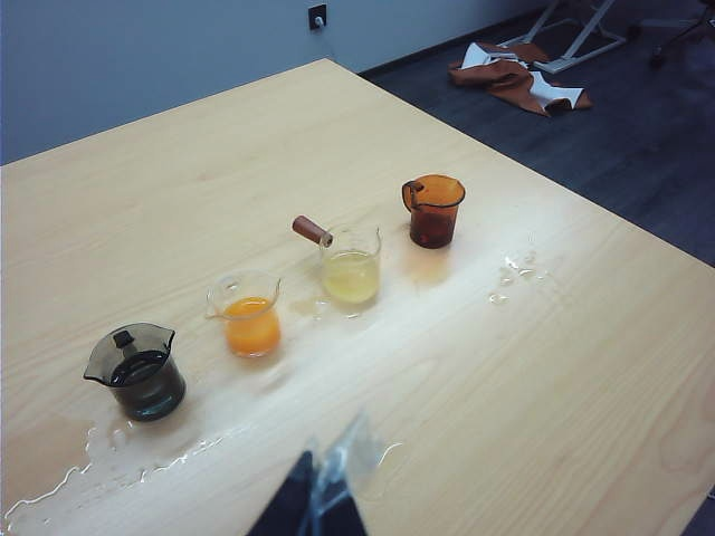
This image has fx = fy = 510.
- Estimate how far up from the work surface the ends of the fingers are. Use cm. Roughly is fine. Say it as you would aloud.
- twenty-nine centimetres
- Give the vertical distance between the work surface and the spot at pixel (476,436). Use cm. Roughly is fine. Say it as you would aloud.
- zero centimetres
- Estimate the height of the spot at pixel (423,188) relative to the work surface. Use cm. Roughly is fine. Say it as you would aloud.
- six centimetres
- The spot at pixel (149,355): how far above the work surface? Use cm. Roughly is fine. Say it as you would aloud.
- five centimetres
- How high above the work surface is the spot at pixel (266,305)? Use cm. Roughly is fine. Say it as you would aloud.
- four centimetres
